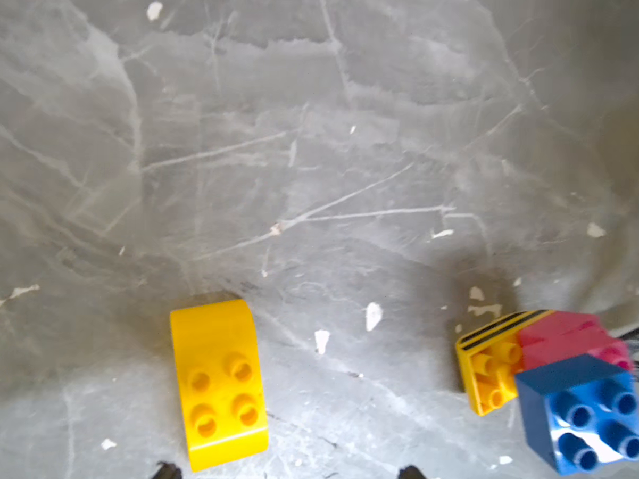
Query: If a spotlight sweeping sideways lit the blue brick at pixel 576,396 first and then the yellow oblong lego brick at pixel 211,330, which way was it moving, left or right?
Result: left
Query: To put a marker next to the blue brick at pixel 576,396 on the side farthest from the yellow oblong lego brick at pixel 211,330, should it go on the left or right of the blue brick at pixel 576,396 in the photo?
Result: right
